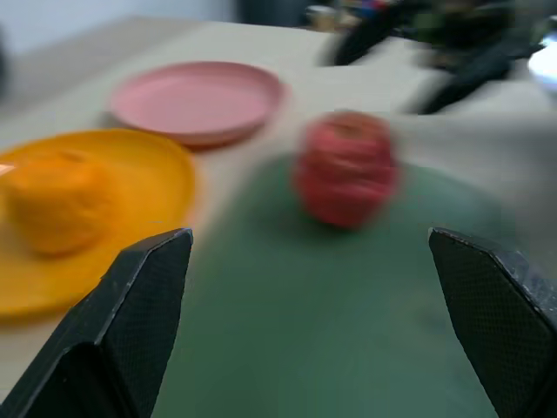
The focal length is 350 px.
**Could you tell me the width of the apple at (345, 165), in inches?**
2.5 in.

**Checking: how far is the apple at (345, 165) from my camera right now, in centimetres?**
20.5 cm.

